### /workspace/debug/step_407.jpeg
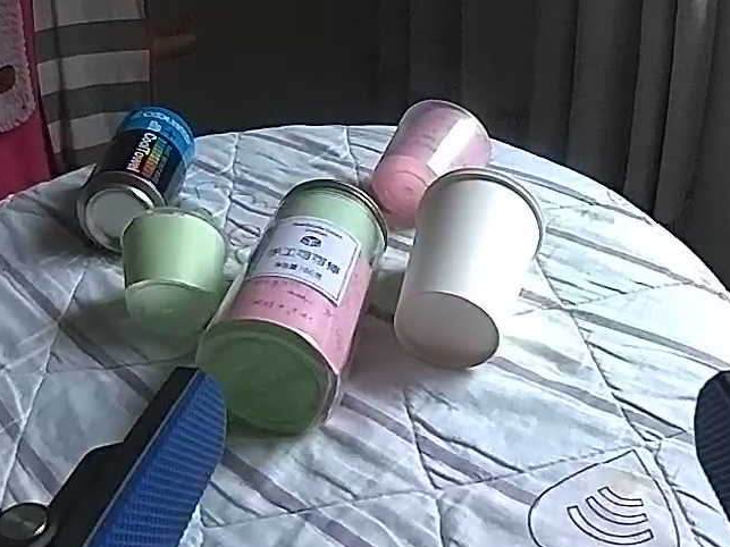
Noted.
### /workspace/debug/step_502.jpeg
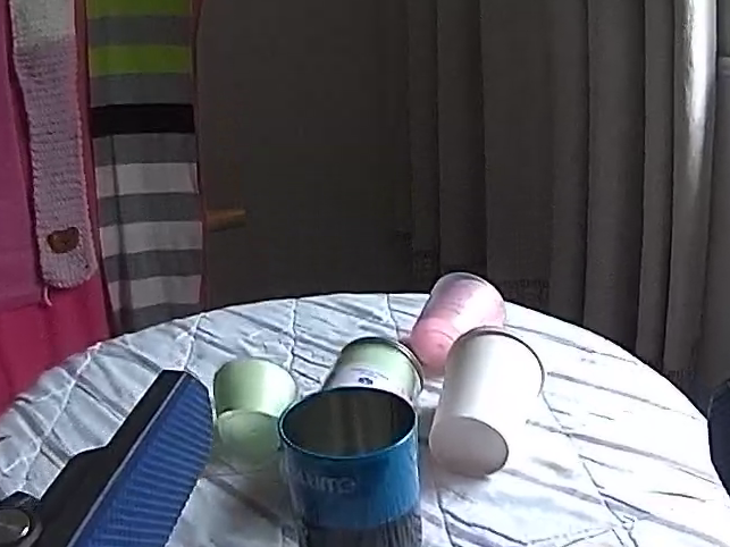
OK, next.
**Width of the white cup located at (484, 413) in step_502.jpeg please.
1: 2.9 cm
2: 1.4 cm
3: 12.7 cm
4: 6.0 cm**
4

